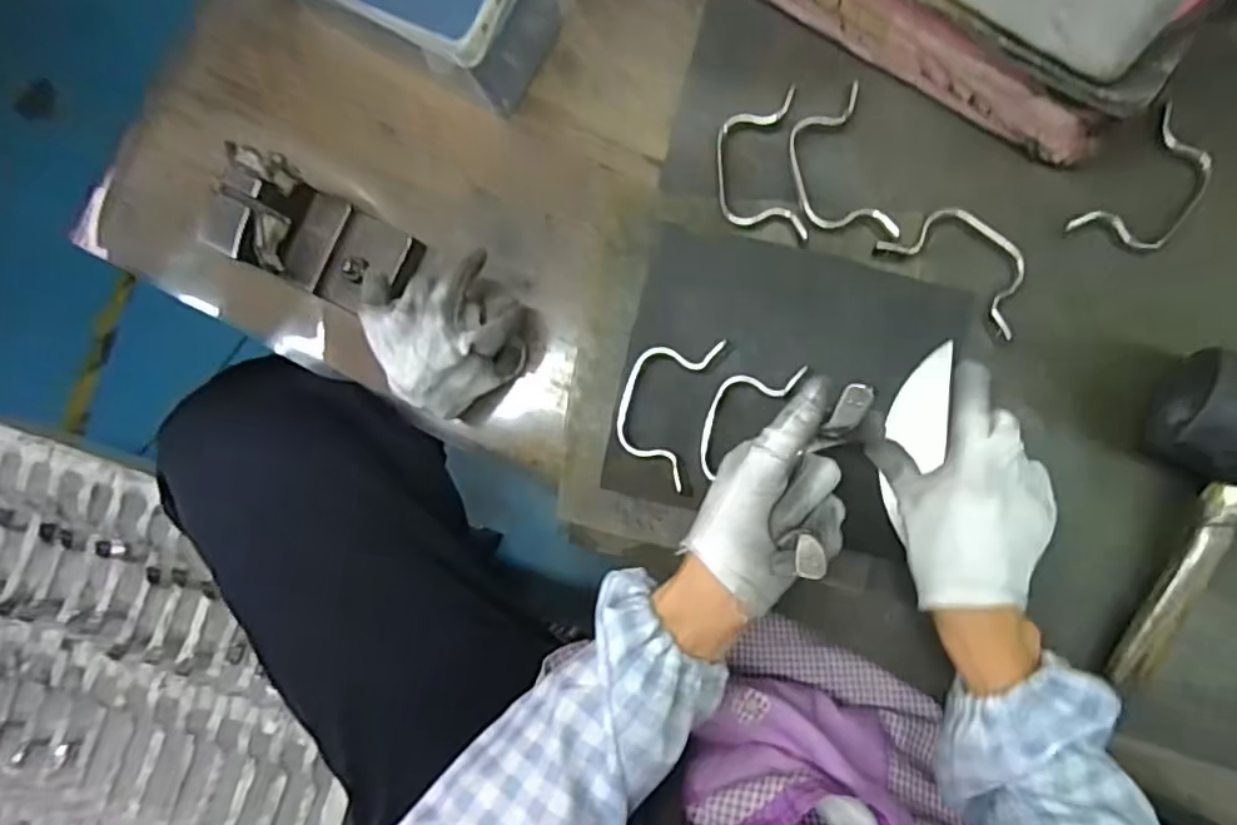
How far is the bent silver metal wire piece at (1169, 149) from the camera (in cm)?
45.3
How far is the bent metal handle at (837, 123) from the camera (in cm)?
46.3
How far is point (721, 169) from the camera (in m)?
0.456
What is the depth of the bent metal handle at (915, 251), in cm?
46.1
